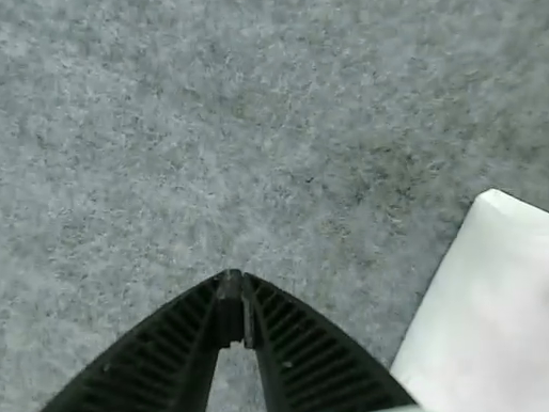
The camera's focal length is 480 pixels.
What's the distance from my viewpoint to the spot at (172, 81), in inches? 6.3 inches
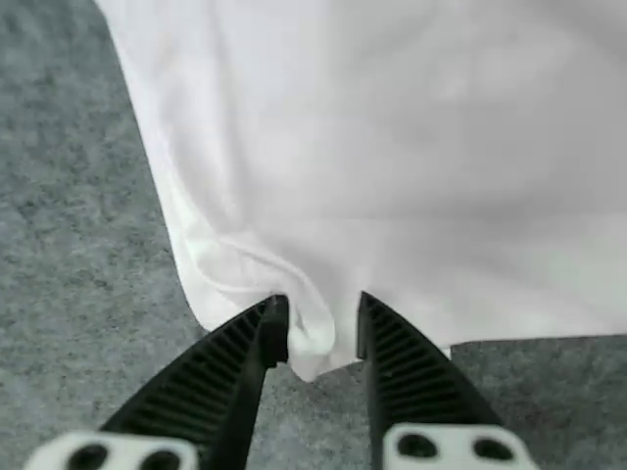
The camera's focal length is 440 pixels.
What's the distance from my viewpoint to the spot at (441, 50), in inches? 4.3 inches
